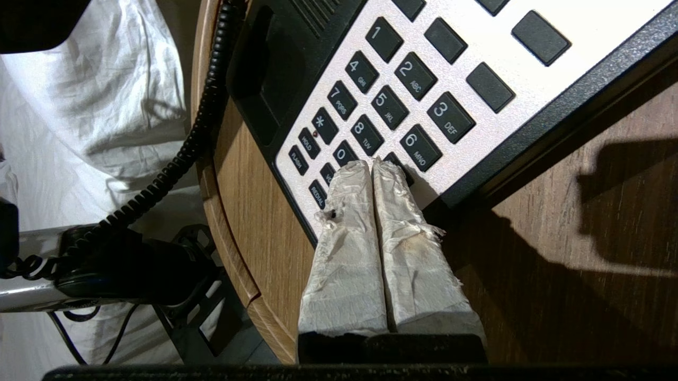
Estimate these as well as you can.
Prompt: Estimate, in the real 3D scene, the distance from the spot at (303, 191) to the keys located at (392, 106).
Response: 67 millimeters

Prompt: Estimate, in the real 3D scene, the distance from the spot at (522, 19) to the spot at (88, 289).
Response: 446 millimeters

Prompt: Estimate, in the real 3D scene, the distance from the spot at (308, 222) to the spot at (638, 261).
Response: 133 millimeters

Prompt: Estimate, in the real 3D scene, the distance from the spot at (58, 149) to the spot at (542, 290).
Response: 785 millimeters

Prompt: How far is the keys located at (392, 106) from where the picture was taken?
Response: 134 millimeters

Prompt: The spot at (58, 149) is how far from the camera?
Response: 624 millimeters

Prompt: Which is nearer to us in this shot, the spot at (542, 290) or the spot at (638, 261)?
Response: The spot at (638, 261)

